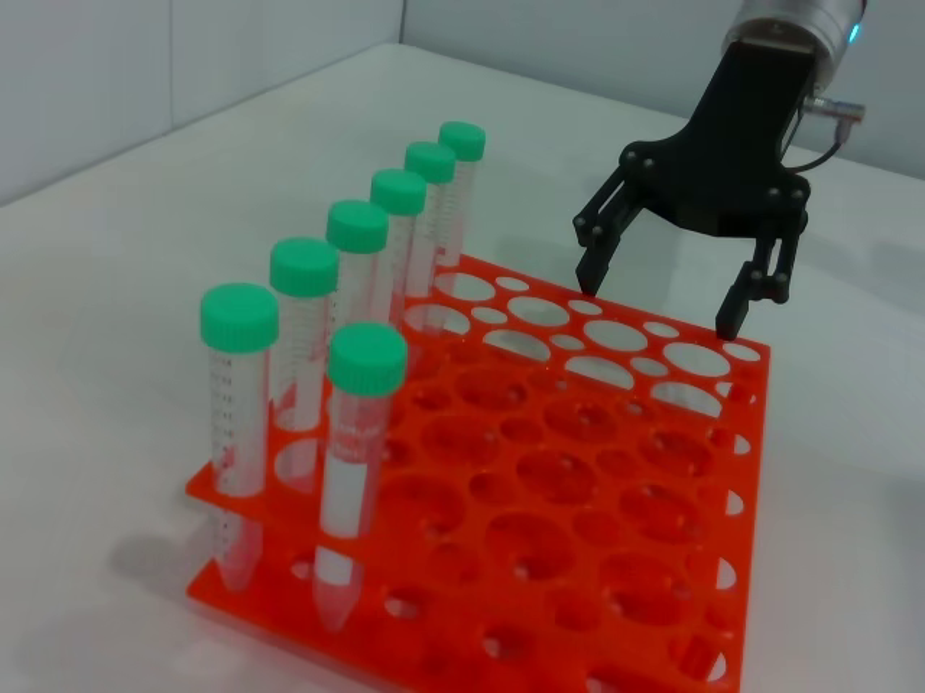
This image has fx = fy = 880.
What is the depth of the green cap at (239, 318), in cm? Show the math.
Physical span ~ 2.0 cm
Edges: (201, 318), (278, 318)
Apparent span = 278 - 201 = 77 px
Distance = focal length * physical span / apparent span = 880 * 2.0 / 77 = 22.9 cm
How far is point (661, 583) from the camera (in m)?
0.272
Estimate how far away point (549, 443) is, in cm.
31.4
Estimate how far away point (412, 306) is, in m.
0.381
